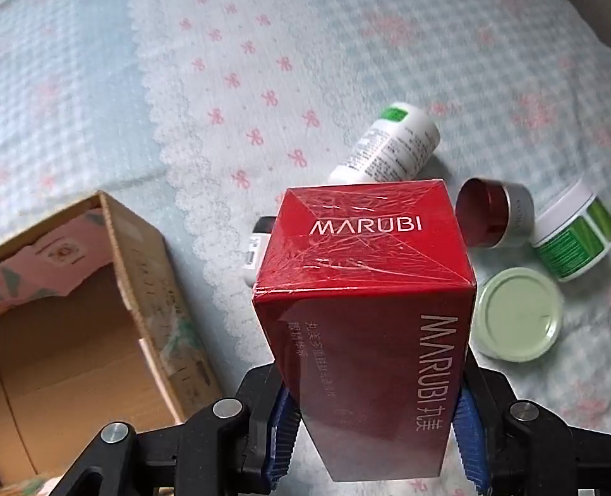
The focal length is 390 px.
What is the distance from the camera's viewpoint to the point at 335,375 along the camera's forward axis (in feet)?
0.27

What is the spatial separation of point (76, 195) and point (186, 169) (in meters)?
0.11

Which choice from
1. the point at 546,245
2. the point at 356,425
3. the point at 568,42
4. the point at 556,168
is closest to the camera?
the point at 356,425

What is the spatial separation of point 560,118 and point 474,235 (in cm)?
16.5

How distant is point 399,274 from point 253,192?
0.801 feet

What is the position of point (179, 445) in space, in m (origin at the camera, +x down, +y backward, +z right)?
(0.038, -0.067, -0.026)

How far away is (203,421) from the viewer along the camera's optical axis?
0.08 meters

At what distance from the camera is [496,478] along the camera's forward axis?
5.7cm

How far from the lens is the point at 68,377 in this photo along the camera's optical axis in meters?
0.27

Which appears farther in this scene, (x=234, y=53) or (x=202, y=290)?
(x=234, y=53)

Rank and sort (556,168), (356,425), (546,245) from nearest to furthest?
(356,425) → (546,245) → (556,168)

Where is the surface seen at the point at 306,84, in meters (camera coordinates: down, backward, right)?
(-0.139, -0.314, -0.003)

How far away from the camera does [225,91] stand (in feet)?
1.03

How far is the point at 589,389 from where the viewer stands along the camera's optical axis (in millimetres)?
250

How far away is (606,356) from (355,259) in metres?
0.32

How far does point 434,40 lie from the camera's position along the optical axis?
31.9cm

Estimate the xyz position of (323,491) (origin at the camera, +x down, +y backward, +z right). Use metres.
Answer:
(0.186, -0.255, 0.006)

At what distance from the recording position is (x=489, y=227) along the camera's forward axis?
0.25 m

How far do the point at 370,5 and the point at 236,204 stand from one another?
0.775 feet

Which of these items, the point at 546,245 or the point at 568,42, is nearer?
the point at 546,245

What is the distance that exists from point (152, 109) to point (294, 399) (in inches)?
11.92

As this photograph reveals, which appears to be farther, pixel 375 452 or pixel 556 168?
pixel 556 168

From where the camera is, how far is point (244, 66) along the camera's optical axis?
31.7 centimetres
